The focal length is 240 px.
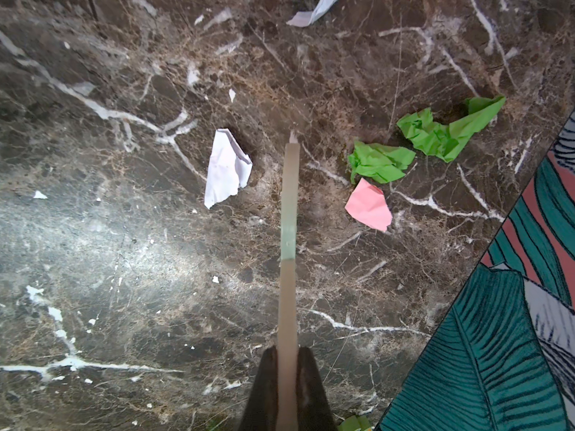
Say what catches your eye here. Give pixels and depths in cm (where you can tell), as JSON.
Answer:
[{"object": "white scrap", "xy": [227, 168], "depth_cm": 20.3}, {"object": "brush", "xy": [287, 209]}, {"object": "pink scrap", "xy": [370, 205], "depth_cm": 24.0}]

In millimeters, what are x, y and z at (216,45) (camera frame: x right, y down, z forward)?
(-54, -120, 186)

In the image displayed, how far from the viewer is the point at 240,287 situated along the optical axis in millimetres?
247

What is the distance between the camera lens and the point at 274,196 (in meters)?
0.230

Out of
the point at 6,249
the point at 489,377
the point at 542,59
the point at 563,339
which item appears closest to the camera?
the point at 6,249

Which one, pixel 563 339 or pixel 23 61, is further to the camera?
pixel 563 339

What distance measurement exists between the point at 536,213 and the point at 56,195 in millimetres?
559

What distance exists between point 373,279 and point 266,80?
0.229 meters

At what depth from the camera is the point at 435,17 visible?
0.730 feet

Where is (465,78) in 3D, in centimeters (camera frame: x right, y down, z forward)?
(17.6, -12.6, 24.6)

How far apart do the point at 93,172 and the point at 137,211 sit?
0.040 meters

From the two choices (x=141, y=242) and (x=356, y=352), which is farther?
(x=356, y=352)

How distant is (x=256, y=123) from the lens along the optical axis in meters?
0.208

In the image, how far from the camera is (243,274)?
244 mm

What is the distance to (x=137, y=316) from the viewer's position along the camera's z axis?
22.7cm

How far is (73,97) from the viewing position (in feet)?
0.566

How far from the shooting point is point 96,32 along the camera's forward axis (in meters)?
0.167

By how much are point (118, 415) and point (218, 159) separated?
0.917 feet
